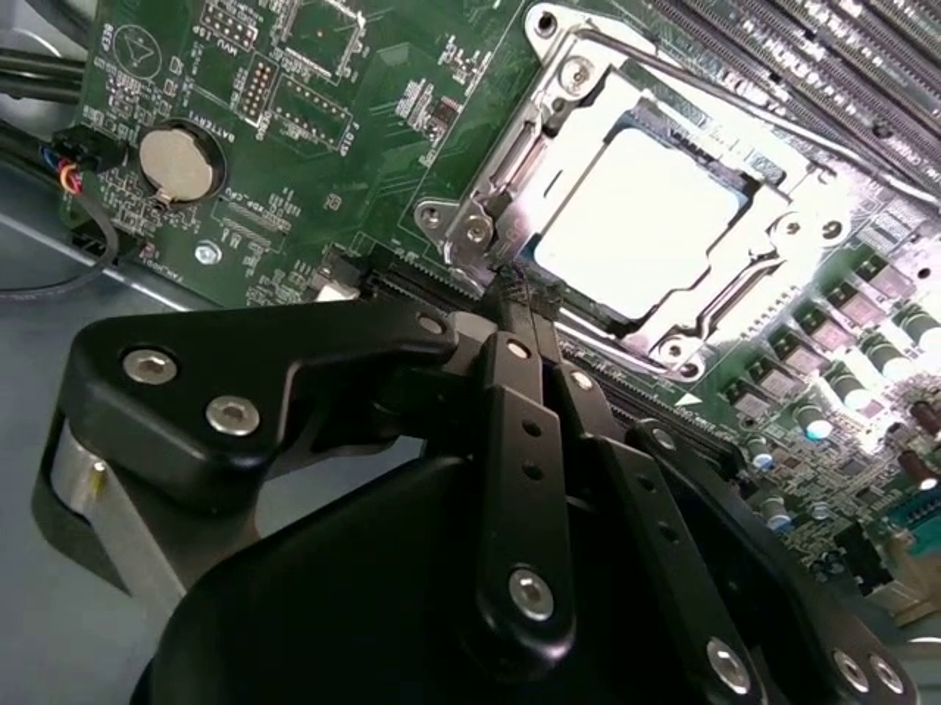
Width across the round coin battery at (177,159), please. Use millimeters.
Close to 22 mm.
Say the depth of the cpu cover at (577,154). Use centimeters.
It's about 14.5 cm away.
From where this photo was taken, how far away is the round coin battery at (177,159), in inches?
Roughly 6.1 in.
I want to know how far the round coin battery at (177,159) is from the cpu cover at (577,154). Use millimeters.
approx 106 mm
